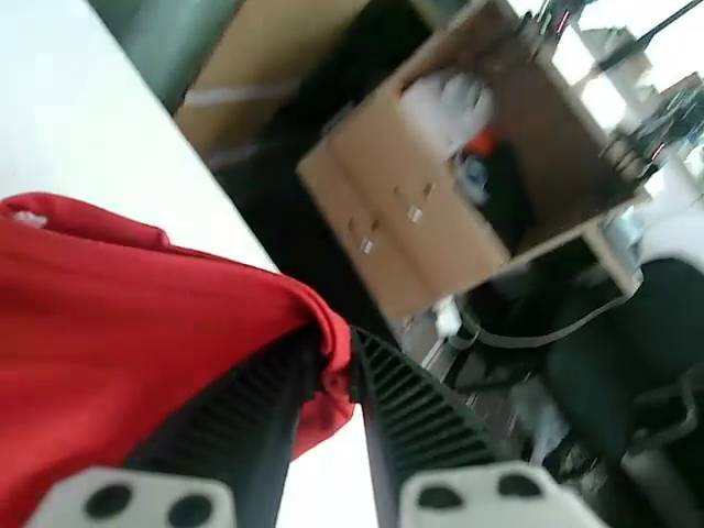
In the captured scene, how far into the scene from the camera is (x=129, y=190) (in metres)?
0.453

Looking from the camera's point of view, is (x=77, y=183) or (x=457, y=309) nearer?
(x=77, y=183)

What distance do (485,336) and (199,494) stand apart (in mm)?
1798

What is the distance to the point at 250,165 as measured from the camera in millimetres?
1809

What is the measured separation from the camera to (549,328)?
163.1cm

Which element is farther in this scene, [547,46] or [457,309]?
[457,309]

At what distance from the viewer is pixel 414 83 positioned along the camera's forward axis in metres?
1.425

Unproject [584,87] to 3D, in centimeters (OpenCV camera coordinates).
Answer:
(53.9, -43.0, 121.0)

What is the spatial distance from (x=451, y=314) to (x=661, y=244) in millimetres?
961

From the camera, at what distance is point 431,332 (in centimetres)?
173.6

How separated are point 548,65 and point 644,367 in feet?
3.817

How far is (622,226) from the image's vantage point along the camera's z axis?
1.680 meters

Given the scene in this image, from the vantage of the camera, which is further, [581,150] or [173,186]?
[581,150]

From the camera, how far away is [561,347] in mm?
1562

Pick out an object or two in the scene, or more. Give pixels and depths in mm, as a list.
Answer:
- open cardboard box (473,143): 1466 mm

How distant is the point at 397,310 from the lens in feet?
4.991

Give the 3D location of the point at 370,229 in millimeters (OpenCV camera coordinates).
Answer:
(23, -107, 1509)

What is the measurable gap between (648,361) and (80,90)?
190.3 centimetres
